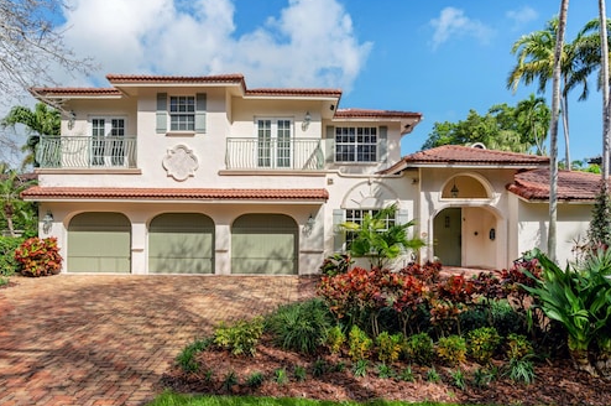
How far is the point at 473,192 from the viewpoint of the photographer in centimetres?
1715

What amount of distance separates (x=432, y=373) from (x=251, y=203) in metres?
10.6

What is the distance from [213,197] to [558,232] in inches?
543

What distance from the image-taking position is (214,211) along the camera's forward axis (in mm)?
14873

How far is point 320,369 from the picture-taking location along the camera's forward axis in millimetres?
4945

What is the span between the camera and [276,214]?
1518 cm

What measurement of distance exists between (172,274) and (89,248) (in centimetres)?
367

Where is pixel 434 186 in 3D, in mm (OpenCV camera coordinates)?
(5120, -637, 14907)

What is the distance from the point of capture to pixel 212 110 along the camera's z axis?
1523 cm

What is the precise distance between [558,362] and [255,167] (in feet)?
41.0

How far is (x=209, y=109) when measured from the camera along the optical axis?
1524 centimetres

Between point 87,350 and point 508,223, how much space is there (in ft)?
49.6

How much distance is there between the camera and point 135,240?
48.3 feet

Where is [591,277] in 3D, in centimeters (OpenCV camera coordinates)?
(390, 103, 512)

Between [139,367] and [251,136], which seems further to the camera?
[251,136]

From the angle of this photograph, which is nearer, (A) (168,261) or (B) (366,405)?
(B) (366,405)

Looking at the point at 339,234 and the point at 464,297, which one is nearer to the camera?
the point at 464,297

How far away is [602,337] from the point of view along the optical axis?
4.80 meters

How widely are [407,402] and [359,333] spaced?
1.42 metres

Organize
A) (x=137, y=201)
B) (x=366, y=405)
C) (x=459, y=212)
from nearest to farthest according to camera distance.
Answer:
1. (x=366, y=405)
2. (x=137, y=201)
3. (x=459, y=212)

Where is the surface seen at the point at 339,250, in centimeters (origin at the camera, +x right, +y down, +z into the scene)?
(138, 199, 1517)

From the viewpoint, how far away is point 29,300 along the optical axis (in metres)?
9.63

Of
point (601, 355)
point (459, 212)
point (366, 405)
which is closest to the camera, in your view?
point (366, 405)
